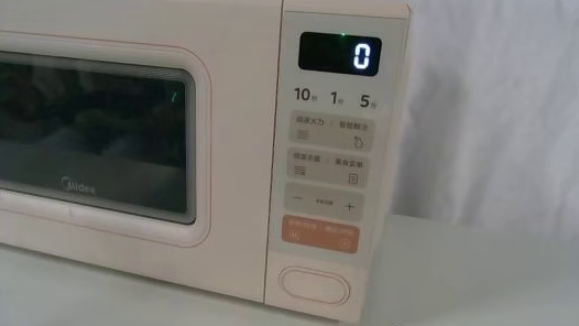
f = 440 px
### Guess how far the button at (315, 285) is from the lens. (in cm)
~34.3 cm

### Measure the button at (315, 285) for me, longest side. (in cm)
~5.7 cm

